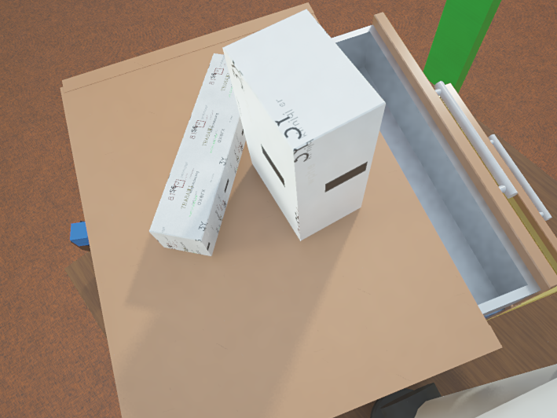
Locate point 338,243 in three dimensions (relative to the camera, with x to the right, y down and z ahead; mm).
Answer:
(52, 30, 366)

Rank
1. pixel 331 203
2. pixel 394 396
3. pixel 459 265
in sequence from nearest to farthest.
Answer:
pixel 331 203, pixel 459 265, pixel 394 396

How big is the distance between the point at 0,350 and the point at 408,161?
1.932m

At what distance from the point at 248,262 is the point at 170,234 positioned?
0.229 feet

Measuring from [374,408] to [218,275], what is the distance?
0.506 m

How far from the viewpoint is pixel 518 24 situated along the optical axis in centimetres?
230.1

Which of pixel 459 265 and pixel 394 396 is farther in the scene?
pixel 394 396

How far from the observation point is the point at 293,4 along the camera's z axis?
8.155 ft

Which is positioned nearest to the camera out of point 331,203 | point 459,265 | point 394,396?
point 331,203

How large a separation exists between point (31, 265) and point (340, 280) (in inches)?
77.27

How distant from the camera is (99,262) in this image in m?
0.376

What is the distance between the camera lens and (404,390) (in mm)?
728

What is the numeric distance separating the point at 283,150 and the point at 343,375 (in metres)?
0.179

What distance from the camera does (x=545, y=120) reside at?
2042 mm

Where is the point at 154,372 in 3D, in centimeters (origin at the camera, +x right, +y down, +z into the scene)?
(-9.6, 12.7, 33.4)

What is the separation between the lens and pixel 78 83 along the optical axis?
46.2 cm

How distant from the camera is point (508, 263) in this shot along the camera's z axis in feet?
1.280

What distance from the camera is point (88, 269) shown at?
2.960 ft

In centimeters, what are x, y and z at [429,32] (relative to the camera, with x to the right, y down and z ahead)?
(81.7, -95.5, 232.3)

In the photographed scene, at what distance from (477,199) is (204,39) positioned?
33.1 cm

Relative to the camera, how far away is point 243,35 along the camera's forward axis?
47.4 centimetres

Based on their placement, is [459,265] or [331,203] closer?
[331,203]
